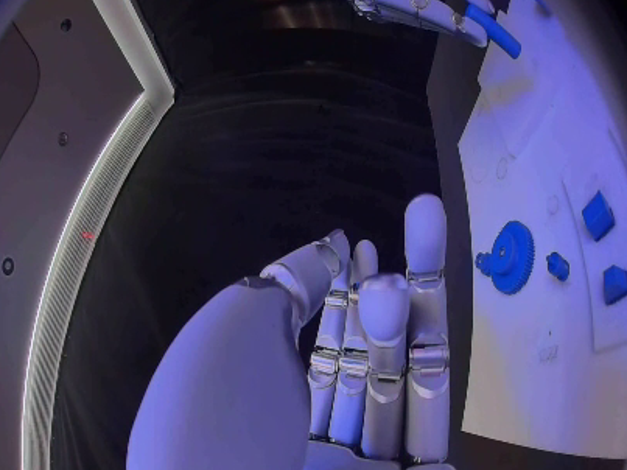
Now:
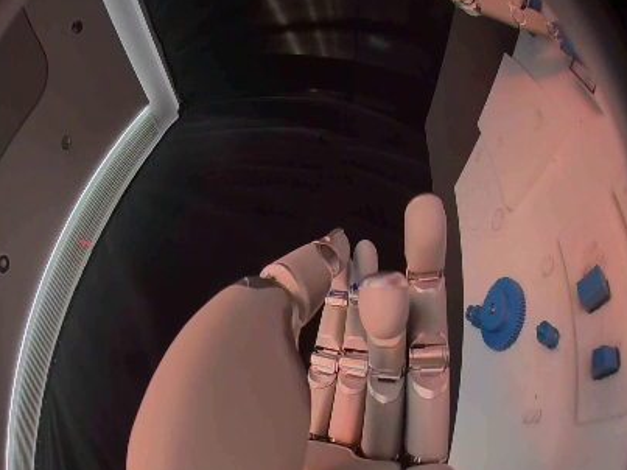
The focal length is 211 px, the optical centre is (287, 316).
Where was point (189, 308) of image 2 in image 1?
[196, 287]
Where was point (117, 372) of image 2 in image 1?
[127, 359]
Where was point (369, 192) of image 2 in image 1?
[372, 158]
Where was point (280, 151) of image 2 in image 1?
[280, 124]
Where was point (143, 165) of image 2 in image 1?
[142, 153]
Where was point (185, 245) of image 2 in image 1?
[189, 225]
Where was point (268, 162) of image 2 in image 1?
[268, 136]
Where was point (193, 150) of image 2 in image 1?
[191, 132]
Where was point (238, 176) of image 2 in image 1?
[239, 152]
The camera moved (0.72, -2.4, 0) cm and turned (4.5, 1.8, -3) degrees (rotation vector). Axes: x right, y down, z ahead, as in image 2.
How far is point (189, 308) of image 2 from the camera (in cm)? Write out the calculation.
In image 1: (196, 287)
Lens distortion: too large to triangulate
Depth ≈ 69.6 cm
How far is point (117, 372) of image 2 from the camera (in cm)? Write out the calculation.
In image 1: (127, 359)
Lens distortion: too large to triangulate
Depth ≈ 69.7 cm
